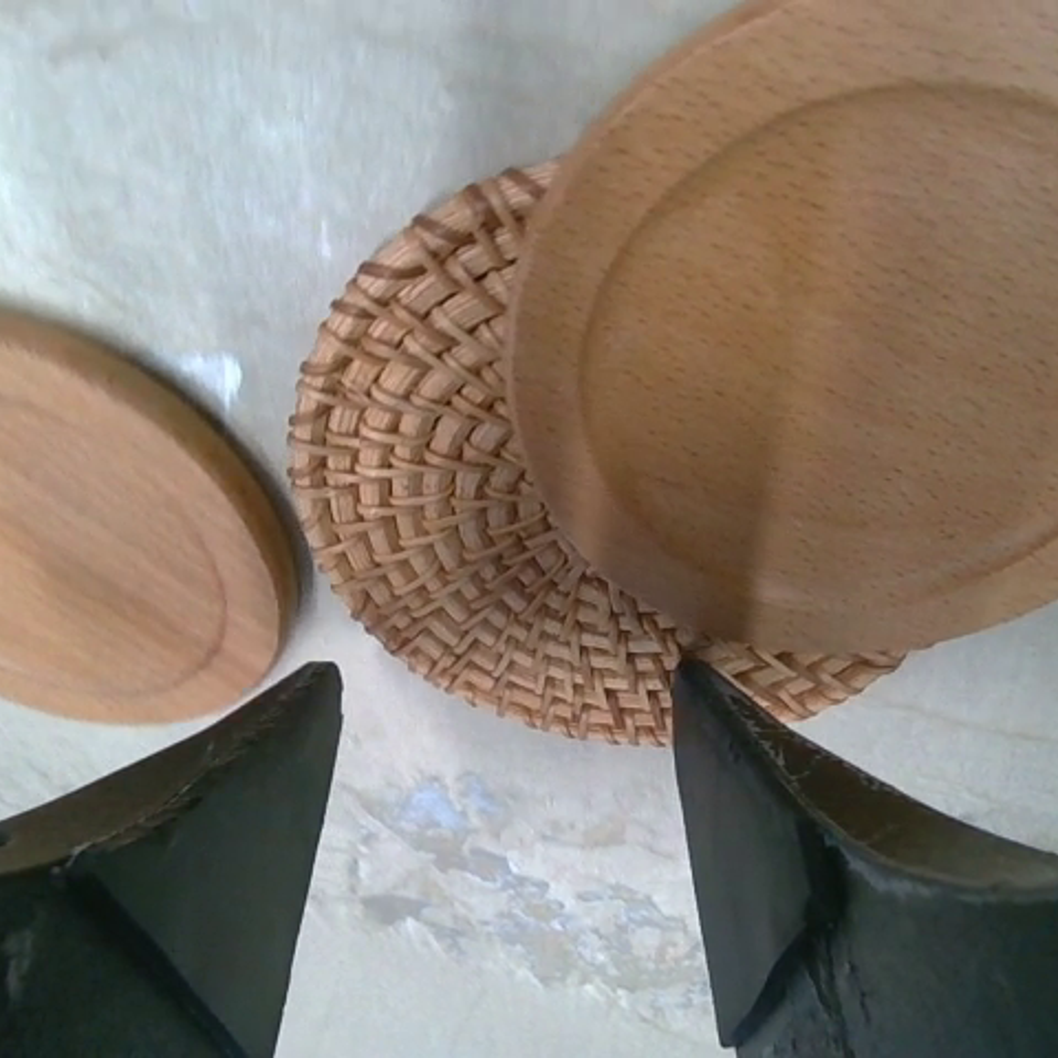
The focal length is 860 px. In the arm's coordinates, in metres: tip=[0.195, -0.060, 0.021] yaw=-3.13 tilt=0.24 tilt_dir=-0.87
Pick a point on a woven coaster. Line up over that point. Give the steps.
Woven coaster: pixel (441, 549)
Spot straight below the gripper: (508, 671)
Error right in the image ≈ -0.010 m
Error up in the image ≈ 0.025 m
Image right, in the arm's axes = (cos(yaw), sin(yaw)) = (cos(-3.13), sin(-3.13)) = (-1.000, -0.012)
Image up, in the arm's axes = (-sin(yaw), cos(yaw)) = (0.012, -1.000)
Move = error right × image right + error up × image up = -0.010 × (-1.000, -0.012) + 0.025 × (0.012, -1.000) = (0.010, -0.025) m
New position = tip + move = (0.195, -0.060) + (0.010, -0.025) = (0.205, -0.085) m
Distance to move = √(0.010² + (-0.025)²) = 0.027 m
Lined up already (within 0.02 m)? 0.027 ≥ 0.02, so no
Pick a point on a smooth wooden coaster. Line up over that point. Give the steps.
Smooth wooden coaster: pixel (54, 530)
Spot straight below the gripper: (508, 671)
Error right in the image ≈ -0.079 m
Error up in the image ≈ 0.021 m
Image right, in the arm's axes = (cos(yaw), sin(yaw)) = (cos(-3.13), sin(-3.13)) = (-1.000, -0.012)
Image up, in the arm's axes = (-sin(yaw), cos(yaw)) = (0.012, -1.000)
Move = error right × image right + error up × image up = -0.079 × (-1.000, -0.012) + 0.021 × (0.012, -1.000) = (0.079, -0.020) m
New position = tip + move = (0.195, -0.060) + (0.079, -0.020) = (0.274, -0.080) m
Distance to move = √(0.079² + (-0.020)²) = 0.081 m
Lined up already (within 0.02 m)? 0.081 ≥ 0.02, so no
